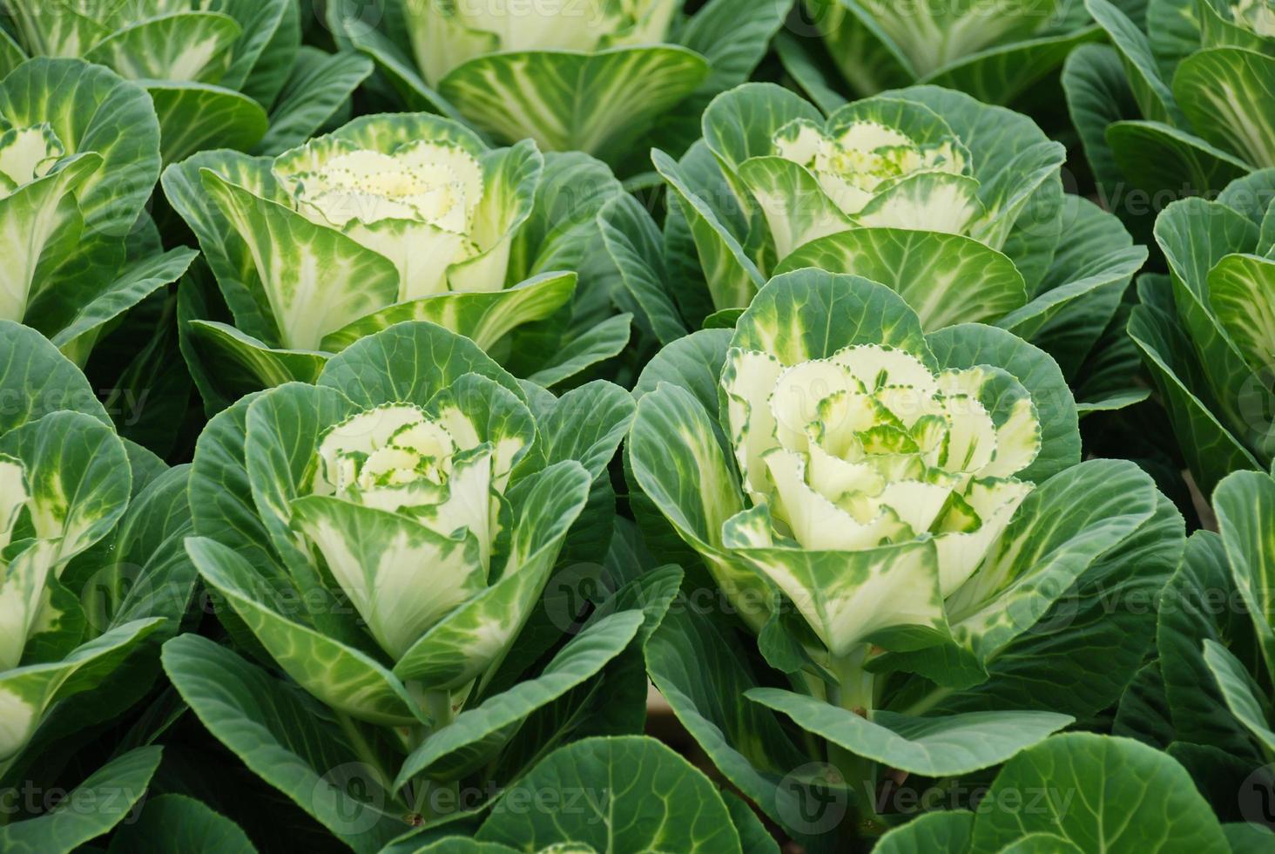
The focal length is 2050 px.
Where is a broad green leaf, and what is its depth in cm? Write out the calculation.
Location: (917, 735)
Edge pixels: (749, 699), (1068, 724)
Size in pixels = sqrt((1068 - 749)^2 + (724 - 699)^2) = 320 px
Physical size: about 14.6 cm
Depth = focal length * physical size / size in pixels = 2050 * 14.6 / 320 = 93.5 cm
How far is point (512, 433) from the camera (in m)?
0.995
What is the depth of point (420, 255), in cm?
115.2
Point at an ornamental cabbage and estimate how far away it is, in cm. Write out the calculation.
Location: (879, 526)
Edge pixels: (703, 331), (1062, 725)
Size in pixels = sqrt((1062 - 703)^2 + (725 - 331)^2) = 533 px
Physical size: about 25.7 cm
Depth = focal length * physical size / size in pixels = 2050 * 25.7 / 533 = 98.8 cm
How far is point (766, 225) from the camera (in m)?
1.225
